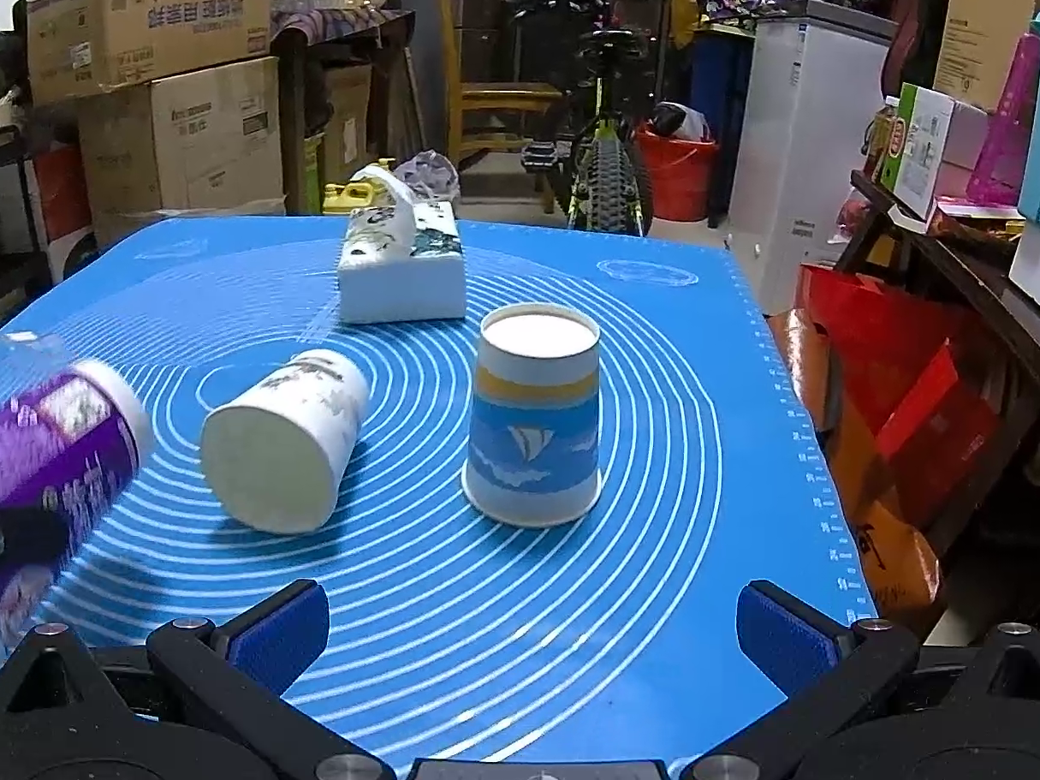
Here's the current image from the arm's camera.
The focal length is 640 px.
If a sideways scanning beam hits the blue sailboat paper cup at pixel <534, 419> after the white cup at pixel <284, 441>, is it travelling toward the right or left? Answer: right
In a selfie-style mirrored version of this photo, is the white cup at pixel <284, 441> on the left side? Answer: no
